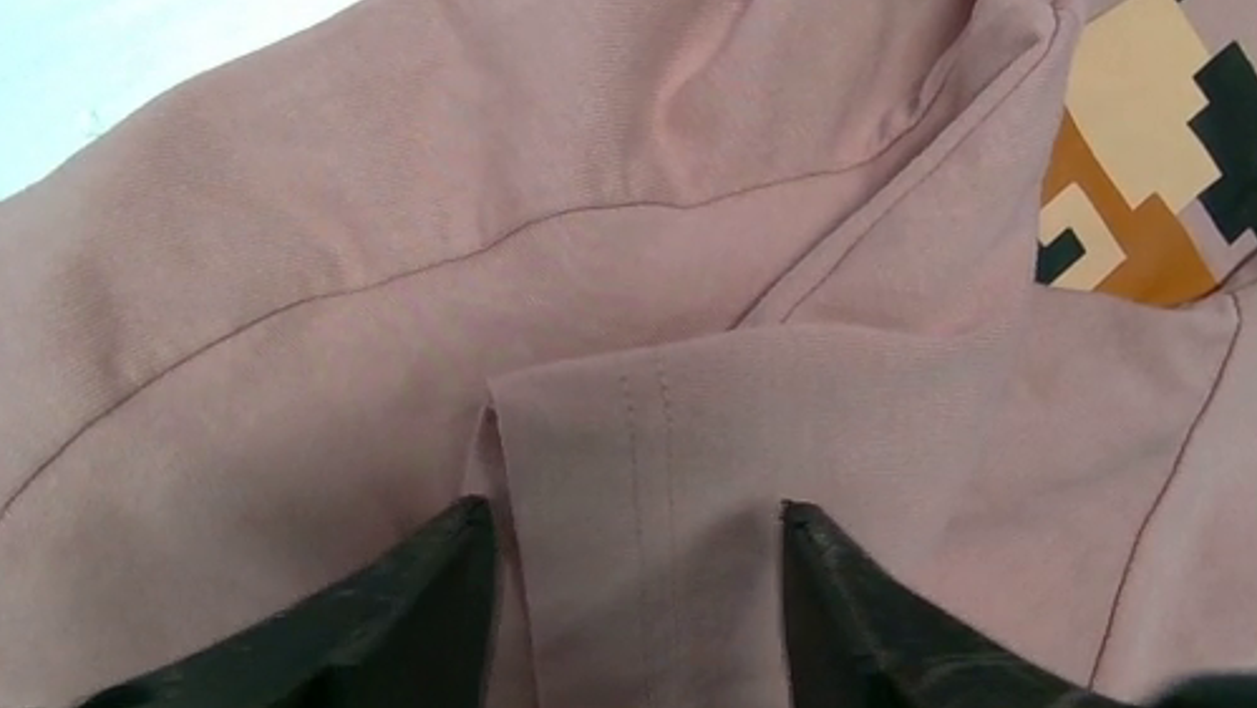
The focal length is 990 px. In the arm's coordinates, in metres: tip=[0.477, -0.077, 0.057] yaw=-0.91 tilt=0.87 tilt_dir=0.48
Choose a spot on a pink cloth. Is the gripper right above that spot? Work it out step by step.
Pink cloth: pixel (625, 228)
Going straight down, the gripper lands at: (633, 521)
Error right in the image ≈ 0.001 m
Error up in the image ≈ 0.047 m
Image right, in the arm's axes = (cos(yaw), sin(yaw)) = (cos(-0.91), sin(-0.91)) = (0.614, -0.790)
Image up, in the arm's axes = (-sin(yaw), cos(yaw)) = (0.790, 0.614)
Move = error right * image right + error up * image up = 0.001 * (0.614, -0.790) + 0.047 * (0.790, 0.614) = (0.038, 0.028) m
Target = tip + move = (0.477, -0.077) + (0.038, 0.028) = (0.515, -0.049) m
Length of the move = sqrt(0.038^2 + 0.028^2) = 0.047 m
Lined up (within 0.02 m)? 0.047 >= 0.02, so no
